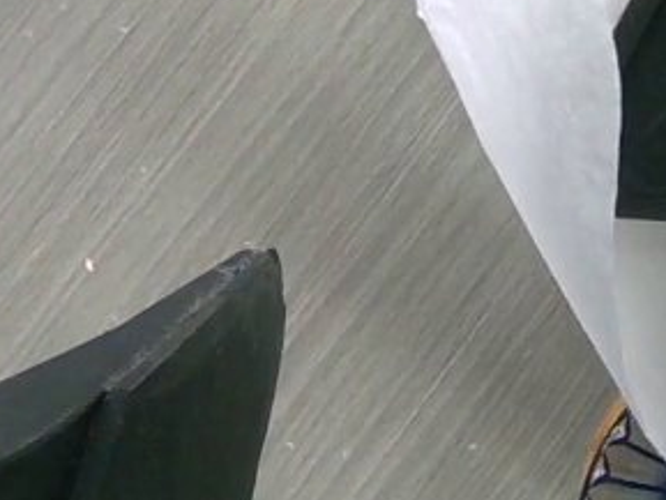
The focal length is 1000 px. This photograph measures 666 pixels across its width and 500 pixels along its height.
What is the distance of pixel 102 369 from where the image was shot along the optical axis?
103mm

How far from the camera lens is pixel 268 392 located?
0.495 ft

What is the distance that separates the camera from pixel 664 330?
142 mm

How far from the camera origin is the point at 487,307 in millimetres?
420

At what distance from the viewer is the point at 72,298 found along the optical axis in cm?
48.1

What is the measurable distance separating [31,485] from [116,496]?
16mm

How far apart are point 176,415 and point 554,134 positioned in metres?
0.058

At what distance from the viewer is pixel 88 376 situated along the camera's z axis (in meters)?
0.101

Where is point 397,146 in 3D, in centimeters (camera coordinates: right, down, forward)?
(3.0, -4.6, 44.1)

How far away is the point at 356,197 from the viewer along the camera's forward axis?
444 millimetres

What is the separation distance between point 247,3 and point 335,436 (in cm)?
20.2

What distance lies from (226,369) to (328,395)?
1.031 ft

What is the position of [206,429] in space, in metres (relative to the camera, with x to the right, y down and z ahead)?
(-0.013, 0.020, 0.119)

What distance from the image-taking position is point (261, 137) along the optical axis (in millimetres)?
462

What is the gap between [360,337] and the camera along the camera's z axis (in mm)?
436

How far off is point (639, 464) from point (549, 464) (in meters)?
0.185

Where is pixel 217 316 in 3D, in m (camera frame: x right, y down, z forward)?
(-0.013, 0.007, 0.121)
